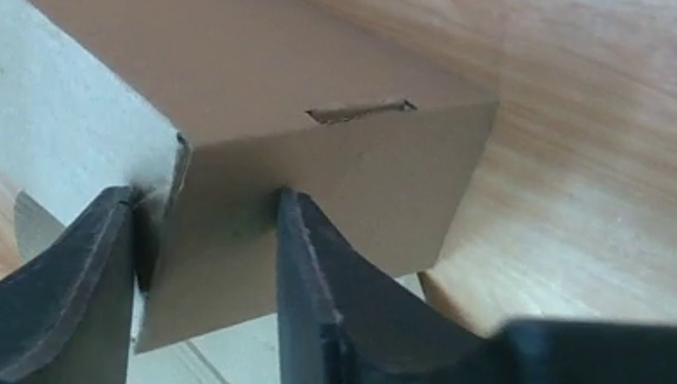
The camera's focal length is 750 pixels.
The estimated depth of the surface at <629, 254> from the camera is 171 mm.
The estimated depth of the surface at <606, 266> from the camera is 174 mm.
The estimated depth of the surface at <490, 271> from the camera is 194 mm.
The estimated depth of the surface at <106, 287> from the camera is 106 mm.
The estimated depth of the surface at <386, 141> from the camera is 162 mm.
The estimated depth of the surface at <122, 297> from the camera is 126 mm.
